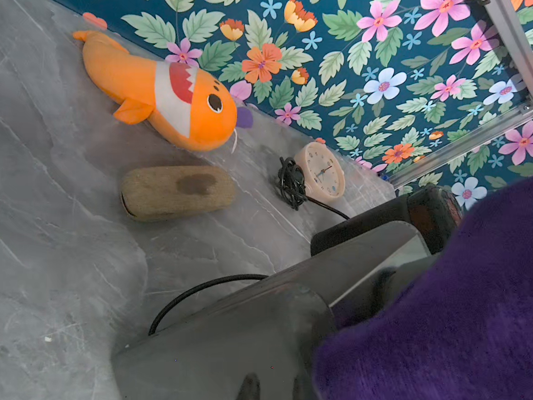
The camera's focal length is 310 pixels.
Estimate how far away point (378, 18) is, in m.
0.52
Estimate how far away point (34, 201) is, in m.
0.32
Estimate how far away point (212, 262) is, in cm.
42.9
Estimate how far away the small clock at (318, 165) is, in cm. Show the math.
Physical size ≈ 12.8 cm
Edges: (310, 142), (331, 202)
Size in the image = √((331 - 310)² + (202 - 142)²) = 64 px
Distance from the camera = focal length · physical size / size in the image = 310 · 12.8 / 64 = 62.0 cm
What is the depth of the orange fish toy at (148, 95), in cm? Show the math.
Physical size ≈ 7.7 cm
Edges: (139, 122), (161, 61)
Size in the image = √((161 - 139)² + (122 - 61)²) = 65 px
Distance from the camera = focal length · physical size / size in the image = 310 · 7.7 / 65 = 36.7 cm
